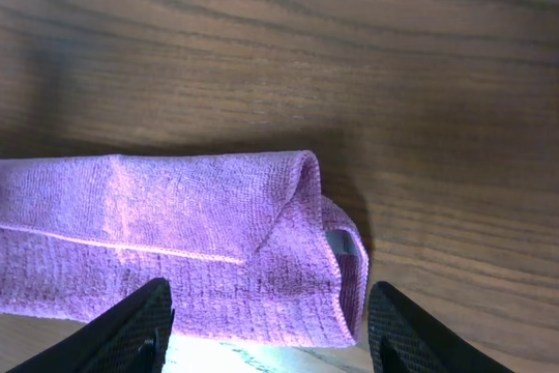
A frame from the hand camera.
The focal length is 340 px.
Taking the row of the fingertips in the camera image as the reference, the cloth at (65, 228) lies above it.
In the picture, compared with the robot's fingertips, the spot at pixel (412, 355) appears lower.
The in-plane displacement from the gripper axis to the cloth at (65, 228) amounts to 12.8 cm left and 4.1 cm down.
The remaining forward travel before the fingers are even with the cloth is 10.7 cm.
